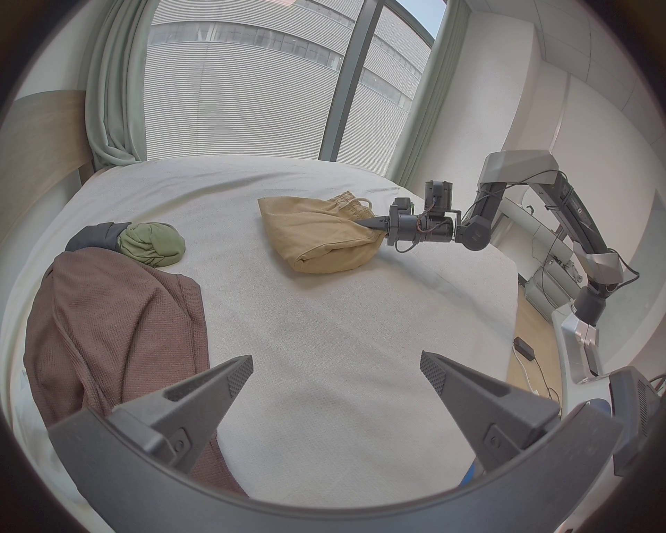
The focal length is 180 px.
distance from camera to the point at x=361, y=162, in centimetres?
154.4
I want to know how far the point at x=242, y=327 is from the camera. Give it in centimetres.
20.7
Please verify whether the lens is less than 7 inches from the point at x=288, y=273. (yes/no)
no
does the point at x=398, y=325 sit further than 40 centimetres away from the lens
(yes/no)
no
